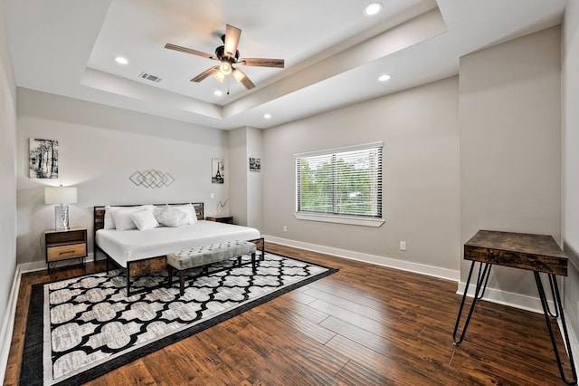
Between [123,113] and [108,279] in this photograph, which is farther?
[123,113]

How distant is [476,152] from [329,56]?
2.17m

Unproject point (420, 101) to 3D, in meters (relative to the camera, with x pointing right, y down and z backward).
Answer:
(1.93, -1.36, -3.85)

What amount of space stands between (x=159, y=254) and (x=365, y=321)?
8.25 feet

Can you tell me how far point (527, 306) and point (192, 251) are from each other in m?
3.74

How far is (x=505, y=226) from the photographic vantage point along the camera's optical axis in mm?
2748

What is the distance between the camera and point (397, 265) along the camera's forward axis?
408 cm

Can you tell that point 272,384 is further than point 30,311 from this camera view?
No

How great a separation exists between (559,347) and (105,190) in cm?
618

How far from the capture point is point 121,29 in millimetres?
2916

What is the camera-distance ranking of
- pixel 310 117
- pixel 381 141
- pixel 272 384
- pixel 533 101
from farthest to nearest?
pixel 310 117
pixel 381 141
pixel 533 101
pixel 272 384

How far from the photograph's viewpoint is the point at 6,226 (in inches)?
99.3

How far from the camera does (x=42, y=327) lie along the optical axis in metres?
2.32

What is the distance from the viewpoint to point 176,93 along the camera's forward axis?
481 cm

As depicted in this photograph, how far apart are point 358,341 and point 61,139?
5224 mm

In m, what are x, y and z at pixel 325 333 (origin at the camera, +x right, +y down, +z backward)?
(0.31, 1.21, -2.24)

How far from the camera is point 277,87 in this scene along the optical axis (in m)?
4.31

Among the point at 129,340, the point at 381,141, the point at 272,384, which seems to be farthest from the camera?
the point at 381,141

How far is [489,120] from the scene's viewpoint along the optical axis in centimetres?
283

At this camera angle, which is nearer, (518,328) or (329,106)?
(518,328)

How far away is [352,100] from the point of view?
4430 millimetres

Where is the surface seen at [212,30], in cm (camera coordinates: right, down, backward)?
(-89, -187, -299)

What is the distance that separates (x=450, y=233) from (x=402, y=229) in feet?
2.18
